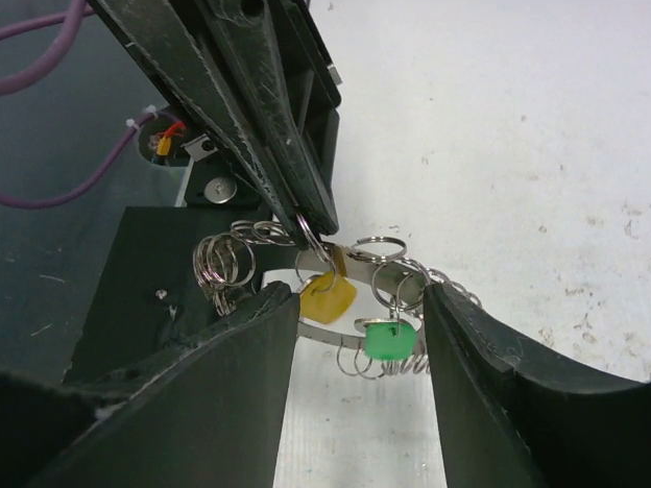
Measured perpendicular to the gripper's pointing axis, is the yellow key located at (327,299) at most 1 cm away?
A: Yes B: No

B

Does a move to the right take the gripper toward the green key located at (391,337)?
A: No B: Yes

B

